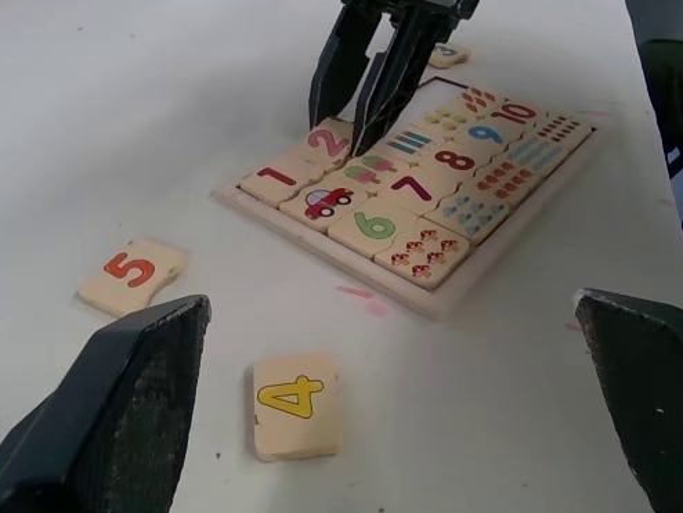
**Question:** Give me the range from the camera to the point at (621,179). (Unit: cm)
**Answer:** 29.8 cm

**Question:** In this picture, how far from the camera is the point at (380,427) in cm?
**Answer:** 17.3 cm

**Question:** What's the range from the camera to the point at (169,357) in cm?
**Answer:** 8.3 cm

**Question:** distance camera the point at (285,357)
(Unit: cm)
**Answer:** 19.1 cm

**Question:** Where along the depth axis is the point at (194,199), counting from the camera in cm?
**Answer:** 27.2 cm

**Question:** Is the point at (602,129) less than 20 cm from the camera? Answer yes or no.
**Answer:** No

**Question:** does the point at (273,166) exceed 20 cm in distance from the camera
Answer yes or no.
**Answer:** Yes

